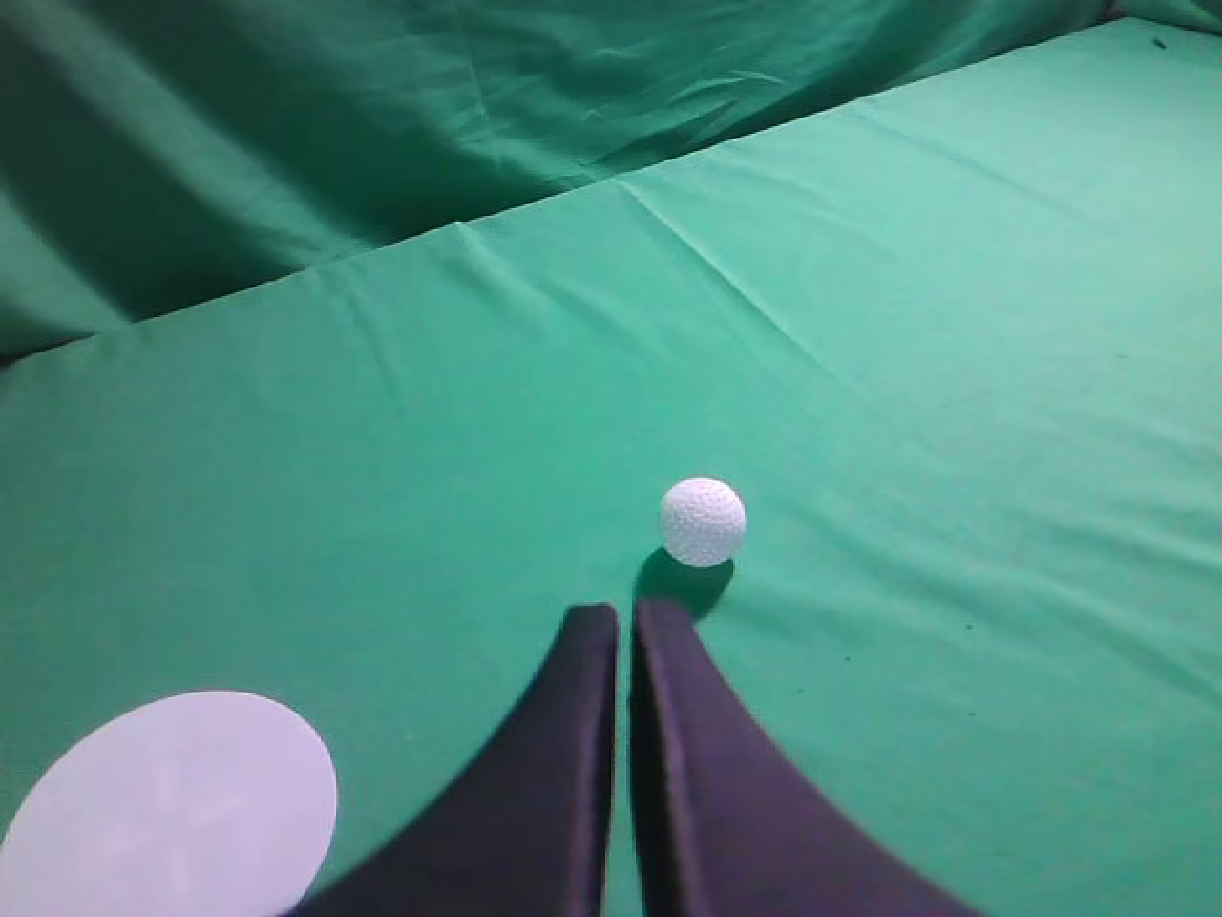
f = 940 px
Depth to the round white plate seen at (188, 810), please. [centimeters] 36.0 cm
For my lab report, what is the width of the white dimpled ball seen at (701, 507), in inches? 1.5 in
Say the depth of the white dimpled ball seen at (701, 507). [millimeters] 409 mm
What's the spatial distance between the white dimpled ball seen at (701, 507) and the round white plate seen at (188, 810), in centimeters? 23.4 cm
